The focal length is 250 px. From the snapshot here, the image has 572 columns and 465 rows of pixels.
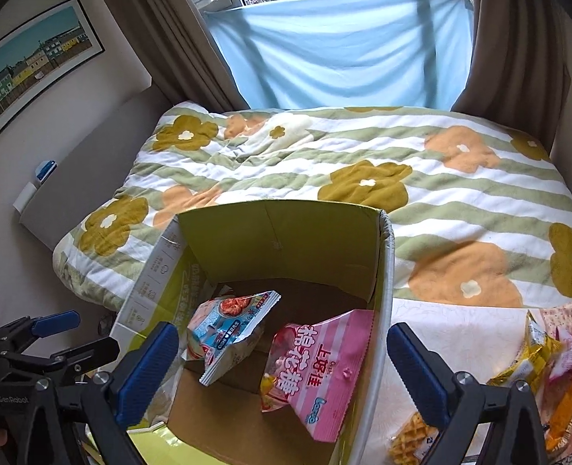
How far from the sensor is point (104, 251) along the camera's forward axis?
0.65 meters

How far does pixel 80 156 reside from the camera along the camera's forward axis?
30.65 inches

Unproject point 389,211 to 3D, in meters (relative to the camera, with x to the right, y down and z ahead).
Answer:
(0.256, -0.055, 0.573)

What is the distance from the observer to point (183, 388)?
0.27m

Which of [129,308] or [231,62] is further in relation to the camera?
[231,62]

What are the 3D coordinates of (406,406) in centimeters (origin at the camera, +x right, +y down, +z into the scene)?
(12.7, 17.5, 18.5)

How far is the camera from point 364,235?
0.798 feet

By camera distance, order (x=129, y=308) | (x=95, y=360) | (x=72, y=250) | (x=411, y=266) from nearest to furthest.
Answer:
(x=95, y=360), (x=129, y=308), (x=411, y=266), (x=72, y=250)

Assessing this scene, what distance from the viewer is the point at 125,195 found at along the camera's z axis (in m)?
0.81

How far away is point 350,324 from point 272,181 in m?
0.64

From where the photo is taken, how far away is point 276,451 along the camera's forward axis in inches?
7.47

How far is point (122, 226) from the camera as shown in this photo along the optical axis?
701mm

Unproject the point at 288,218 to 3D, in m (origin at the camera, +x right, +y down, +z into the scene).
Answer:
(0.003, -0.016, 0.272)

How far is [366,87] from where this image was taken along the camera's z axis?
3.563 feet

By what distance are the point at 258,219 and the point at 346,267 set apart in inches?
4.60

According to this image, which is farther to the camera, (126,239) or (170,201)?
(170,201)

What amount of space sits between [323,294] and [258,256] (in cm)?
9.7

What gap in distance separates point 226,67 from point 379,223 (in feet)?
4.34

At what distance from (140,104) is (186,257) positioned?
122.0 cm

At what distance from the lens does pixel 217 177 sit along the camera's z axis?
0.88 metres

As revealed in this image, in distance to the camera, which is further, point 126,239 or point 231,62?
point 231,62

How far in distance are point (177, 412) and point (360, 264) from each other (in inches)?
12.13

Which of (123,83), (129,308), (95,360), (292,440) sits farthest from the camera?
(123,83)
